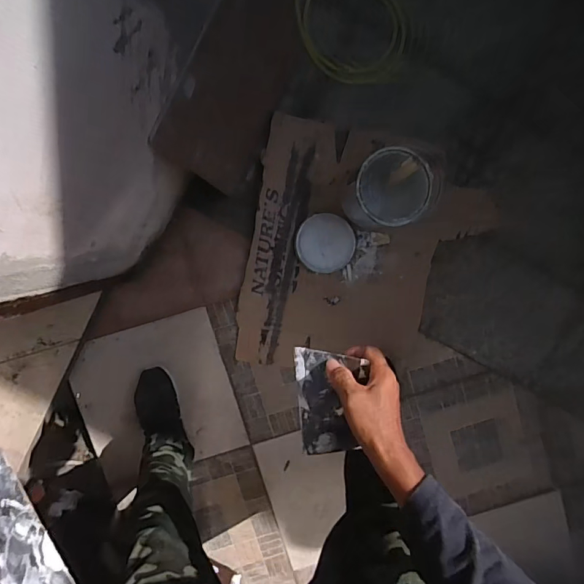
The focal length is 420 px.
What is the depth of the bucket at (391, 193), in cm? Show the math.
Edge pixels: (345, 190), (440, 189)
True size ≈ 22.3 cm
Size in the image = √((440 − 345)² + (190 − 189)²) = 95 px
Distance from the camera = focal length × true size ÷ size in the image = 420 × 22.3 ÷ 95 = 98.6 cm
